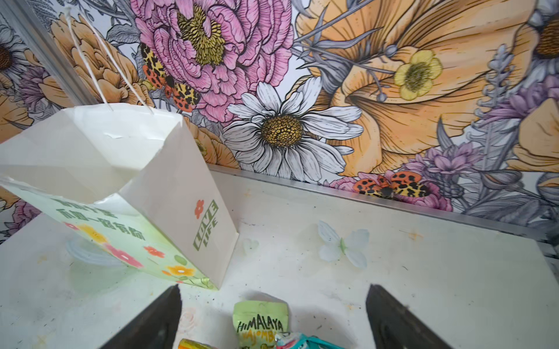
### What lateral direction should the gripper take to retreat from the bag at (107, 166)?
right

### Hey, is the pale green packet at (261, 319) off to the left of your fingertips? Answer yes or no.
yes

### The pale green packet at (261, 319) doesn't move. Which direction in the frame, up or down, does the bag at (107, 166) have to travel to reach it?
down

